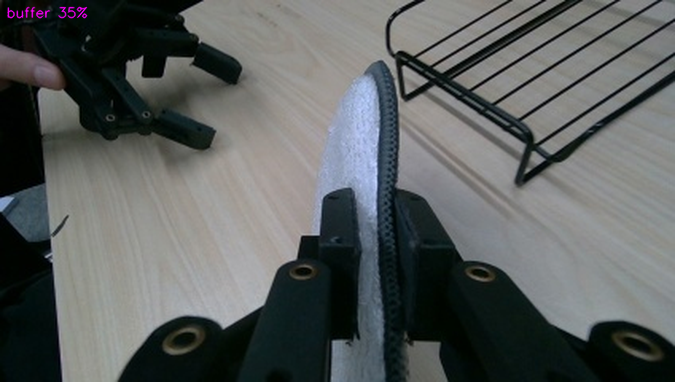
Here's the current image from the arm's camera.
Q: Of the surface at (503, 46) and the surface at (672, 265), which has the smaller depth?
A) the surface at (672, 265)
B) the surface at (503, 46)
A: A)
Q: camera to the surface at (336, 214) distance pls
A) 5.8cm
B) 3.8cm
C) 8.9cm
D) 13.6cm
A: C)
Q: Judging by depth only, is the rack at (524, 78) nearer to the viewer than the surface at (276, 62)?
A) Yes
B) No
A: A)
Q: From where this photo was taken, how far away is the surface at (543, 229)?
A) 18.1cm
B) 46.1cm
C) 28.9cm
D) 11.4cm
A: A)
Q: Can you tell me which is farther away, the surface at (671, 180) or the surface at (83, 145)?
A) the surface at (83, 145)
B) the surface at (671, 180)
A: A)
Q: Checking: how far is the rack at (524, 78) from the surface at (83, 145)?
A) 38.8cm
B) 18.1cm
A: A)
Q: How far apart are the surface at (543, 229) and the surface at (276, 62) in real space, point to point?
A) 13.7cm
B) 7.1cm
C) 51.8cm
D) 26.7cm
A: D)
